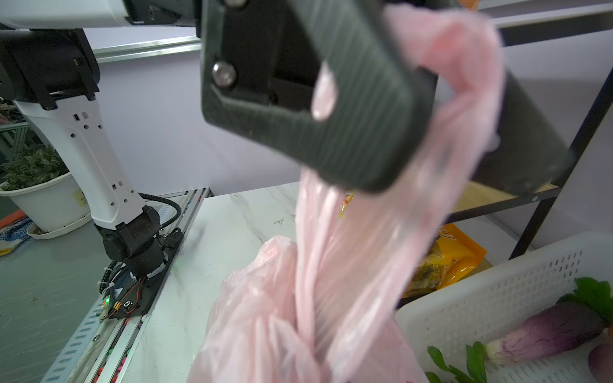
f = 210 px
Where should a robot be, left or right of the eggplant at 531,341, to push it away from the side edge of the picture it's nearest?

right

To grab the eggplant at 531,341, should the gripper head left or right in the camera's view?

right

